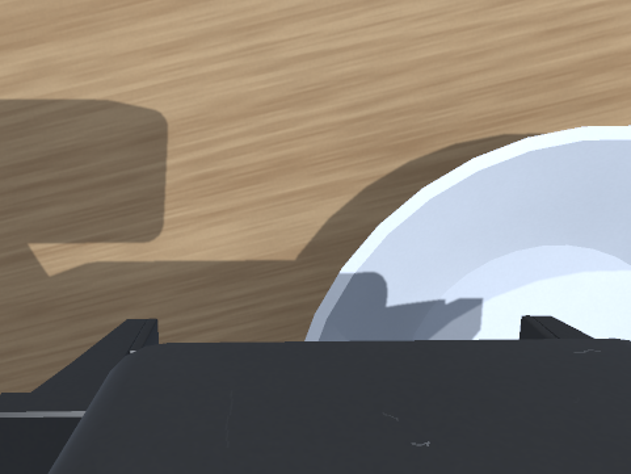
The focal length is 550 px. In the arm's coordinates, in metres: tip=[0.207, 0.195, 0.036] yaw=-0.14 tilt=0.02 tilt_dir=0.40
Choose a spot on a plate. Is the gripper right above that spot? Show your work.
Plate: at (499, 248)
Going straight down, the gripper lands at: (338, 327)
Error right in the image ≈ 0.043 m
Error up in the image ≈ 0.015 m
Image right, in the arm's axes = (cos(yaw), sin(yaw)) = (cos(-0.14), sin(-0.14)) = (0.990, -0.140)
Image up, in the arm's axes = (-sin(yaw), cos(yaw)) = (0.140, 0.990)
Move = error right × image right + error up × image up = 0.043 × (0.990, -0.140) + 0.015 × (0.140, 0.990) = (0.045, 0.009) m
Target = tip + move = (0.207, 0.195) + (0.045, 0.009) = (0.252, 0.204) m
Distance to move = √(0.045² + 0.009²) = 0.046 m
Lined up (within 0.02 m)? 0.046 ≥ 0.02, so no
